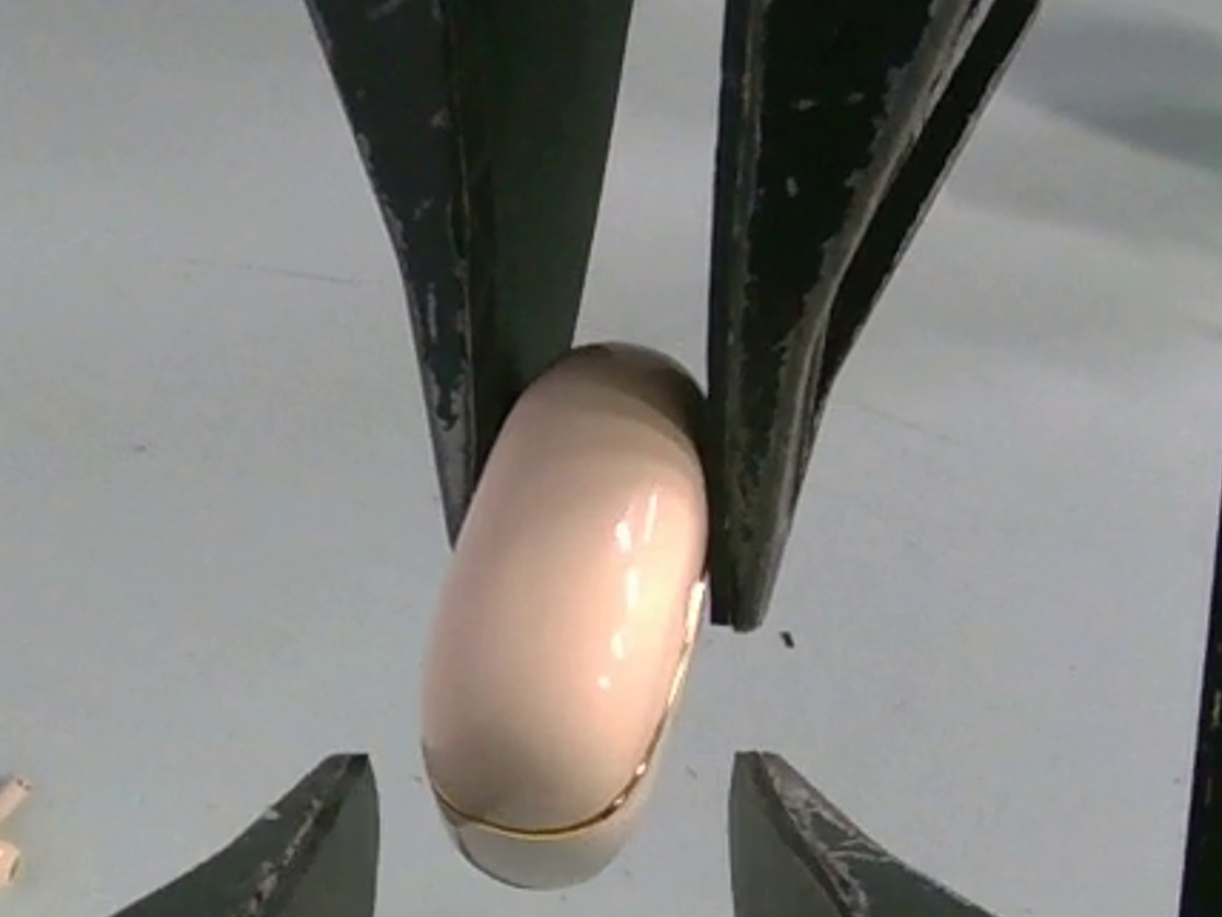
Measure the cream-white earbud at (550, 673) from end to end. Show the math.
Real size: about 5.3 cm
Endpoints: (489, 871), (650, 353)
Apparent size = sqrt((650 - 489)^2 + (871 - 353)^2) = 542 px
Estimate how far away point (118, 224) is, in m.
0.386
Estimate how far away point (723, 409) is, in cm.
11.4
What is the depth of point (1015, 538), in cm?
40.5
